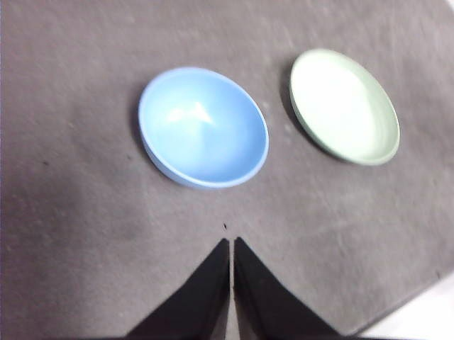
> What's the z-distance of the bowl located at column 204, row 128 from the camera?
roughly 38.2 cm
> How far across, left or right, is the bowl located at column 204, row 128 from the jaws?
3.4 cm left
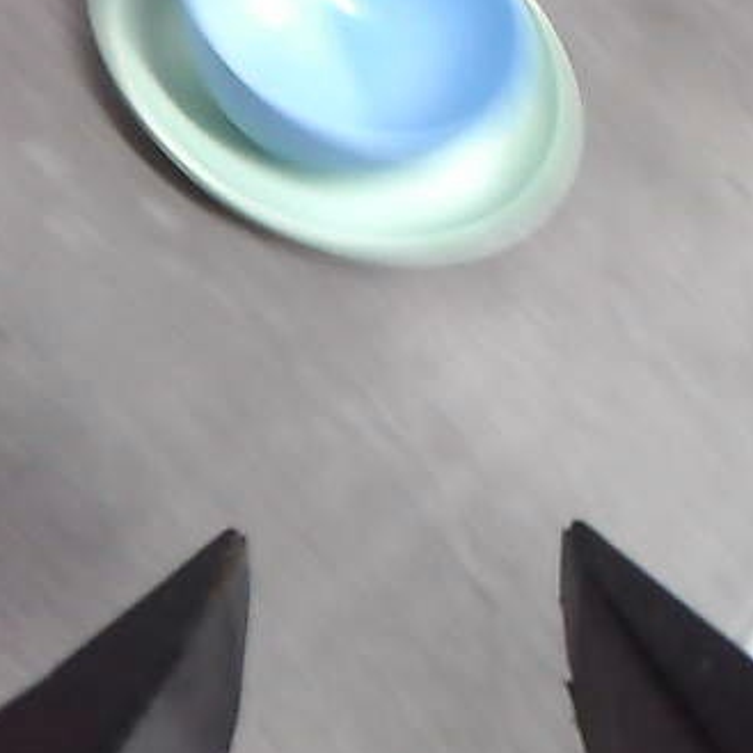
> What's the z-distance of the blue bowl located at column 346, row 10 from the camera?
roughly 45.8 cm
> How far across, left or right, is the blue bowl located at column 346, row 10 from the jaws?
2.8 cm left
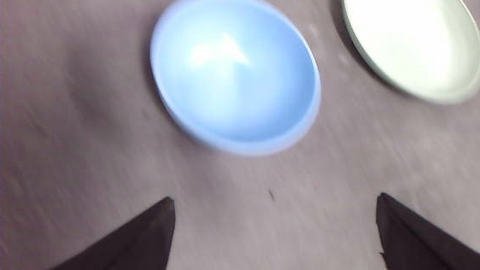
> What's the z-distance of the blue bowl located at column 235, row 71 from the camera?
roughly 36.4 cm
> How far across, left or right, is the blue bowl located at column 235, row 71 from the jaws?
4.0 cm left
